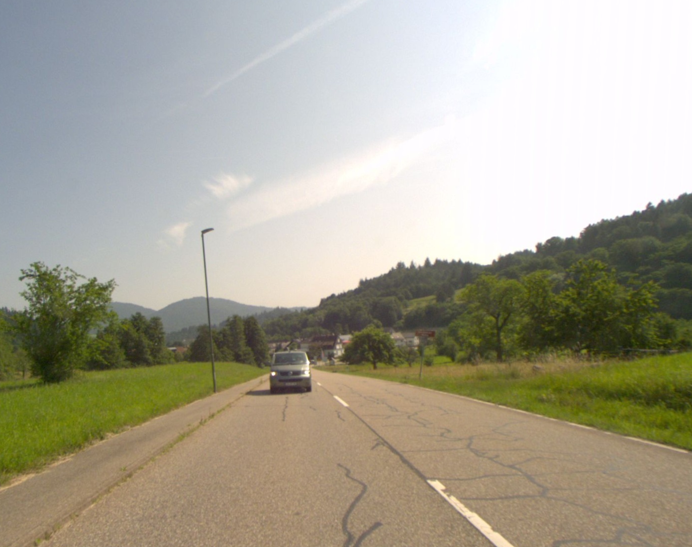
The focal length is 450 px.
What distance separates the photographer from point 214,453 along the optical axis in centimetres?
731

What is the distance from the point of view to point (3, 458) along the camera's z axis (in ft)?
19.9

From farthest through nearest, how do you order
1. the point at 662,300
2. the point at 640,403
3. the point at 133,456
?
1. the point at 662,300
2. the point at 640,403
3. the point at 133,456

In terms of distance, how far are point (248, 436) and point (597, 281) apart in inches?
1482

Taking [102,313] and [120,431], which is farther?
[102,313]

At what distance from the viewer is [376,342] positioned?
60890mm

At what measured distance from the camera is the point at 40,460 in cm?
598

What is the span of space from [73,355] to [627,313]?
3606 centimetres

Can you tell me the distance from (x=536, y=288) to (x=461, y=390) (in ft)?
110

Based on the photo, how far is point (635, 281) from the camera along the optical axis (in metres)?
36.4

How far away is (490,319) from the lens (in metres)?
48.8

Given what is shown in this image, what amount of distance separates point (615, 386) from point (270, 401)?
420 inches

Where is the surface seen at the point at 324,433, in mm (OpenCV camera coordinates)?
(-469, 3349, 9135)

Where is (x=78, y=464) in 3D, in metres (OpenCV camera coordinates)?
(-4.26, 2.99, 6.34)

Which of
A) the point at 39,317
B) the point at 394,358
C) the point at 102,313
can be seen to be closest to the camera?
the point at 39,317

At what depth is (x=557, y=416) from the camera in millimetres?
10383

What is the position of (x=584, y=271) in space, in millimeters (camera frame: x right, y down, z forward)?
(19071, 198, 40238)

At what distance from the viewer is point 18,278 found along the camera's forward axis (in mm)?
23022

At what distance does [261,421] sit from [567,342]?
3049 centimetres

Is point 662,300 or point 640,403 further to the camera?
point 662,300

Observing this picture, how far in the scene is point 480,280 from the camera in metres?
51.1

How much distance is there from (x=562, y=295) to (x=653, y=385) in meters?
31.1

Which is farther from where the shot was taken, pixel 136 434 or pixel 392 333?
pixel 392 333
